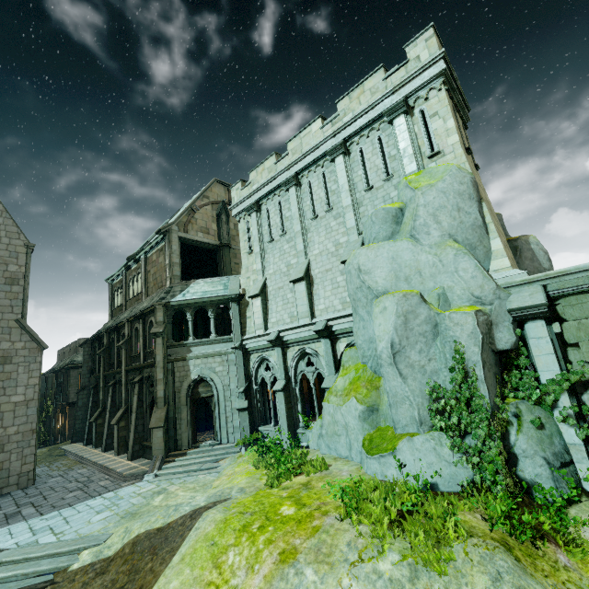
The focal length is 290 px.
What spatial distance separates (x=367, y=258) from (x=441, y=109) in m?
6.73

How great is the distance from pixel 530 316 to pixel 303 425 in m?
10.8

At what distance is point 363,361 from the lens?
11.7 m

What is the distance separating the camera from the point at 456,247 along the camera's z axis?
9.49 m

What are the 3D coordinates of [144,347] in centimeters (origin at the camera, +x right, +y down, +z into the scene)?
(-994, 350, 1945)

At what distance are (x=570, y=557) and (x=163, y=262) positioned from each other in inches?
901

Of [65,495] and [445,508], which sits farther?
[65,495]

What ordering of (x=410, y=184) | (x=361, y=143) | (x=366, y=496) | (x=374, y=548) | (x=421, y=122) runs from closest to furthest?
(x=374, y=548), (x=366, y=496), (x=410, y=184), (x=421, y=122), (x=361, y=143)

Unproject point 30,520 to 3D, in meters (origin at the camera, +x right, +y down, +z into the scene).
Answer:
(-10.47, 8.97, 11.70)

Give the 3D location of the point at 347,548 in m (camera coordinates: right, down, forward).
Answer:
(1.08, 5.19, 6.02)

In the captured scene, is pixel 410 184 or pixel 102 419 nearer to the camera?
pixel 410 184

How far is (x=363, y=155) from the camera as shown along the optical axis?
1417 centimetres

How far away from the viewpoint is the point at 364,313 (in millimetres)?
11117

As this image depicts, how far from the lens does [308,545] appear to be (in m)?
6.38

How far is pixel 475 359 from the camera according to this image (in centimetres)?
798

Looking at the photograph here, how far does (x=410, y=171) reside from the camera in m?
11.9

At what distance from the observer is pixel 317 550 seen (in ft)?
20.2

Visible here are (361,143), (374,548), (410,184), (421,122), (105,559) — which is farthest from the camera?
(361,143)

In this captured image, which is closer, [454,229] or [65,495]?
[454,229]

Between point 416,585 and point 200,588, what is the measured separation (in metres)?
4.47

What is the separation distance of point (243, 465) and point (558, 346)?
13.1 metres

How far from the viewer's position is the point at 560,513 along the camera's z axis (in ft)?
22.0

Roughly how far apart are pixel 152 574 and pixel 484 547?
7.62 meters
